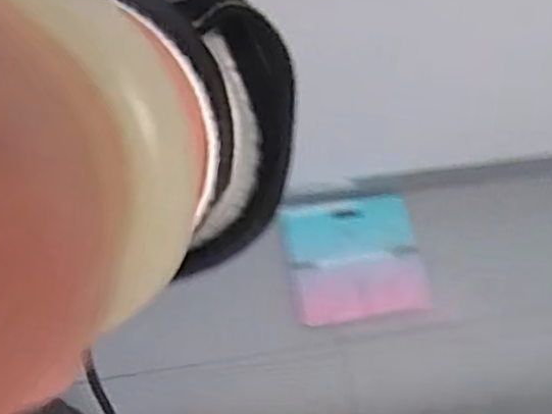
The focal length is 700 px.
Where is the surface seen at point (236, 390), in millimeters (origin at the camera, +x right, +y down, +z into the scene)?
(-66, 331, 1255)

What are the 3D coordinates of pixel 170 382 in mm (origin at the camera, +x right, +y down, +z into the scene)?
(-179, 311, 1240)

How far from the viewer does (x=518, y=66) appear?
1183 mm

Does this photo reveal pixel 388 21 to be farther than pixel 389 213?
No

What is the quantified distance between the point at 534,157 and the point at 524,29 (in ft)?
1.211

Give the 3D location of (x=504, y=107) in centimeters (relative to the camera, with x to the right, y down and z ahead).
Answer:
(42.8, -18.4, 127.2)

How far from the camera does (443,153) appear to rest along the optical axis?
53.36 inches

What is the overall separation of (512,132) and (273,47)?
3.967 feet

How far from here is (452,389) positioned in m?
1.234

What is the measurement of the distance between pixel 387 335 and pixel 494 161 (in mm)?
422

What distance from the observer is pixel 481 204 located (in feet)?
4.591

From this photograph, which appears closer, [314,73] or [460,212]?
[314,73]

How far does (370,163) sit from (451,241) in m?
0.223

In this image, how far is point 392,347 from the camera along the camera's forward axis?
128.0 centimetres

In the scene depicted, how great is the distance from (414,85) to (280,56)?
105.4 centimetres

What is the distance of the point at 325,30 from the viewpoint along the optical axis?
1123 millimetres

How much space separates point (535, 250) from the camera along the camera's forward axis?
139.7 cm

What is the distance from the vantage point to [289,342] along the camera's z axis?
4.242ft

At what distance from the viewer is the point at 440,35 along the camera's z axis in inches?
44.26

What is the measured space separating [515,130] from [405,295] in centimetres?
38.3
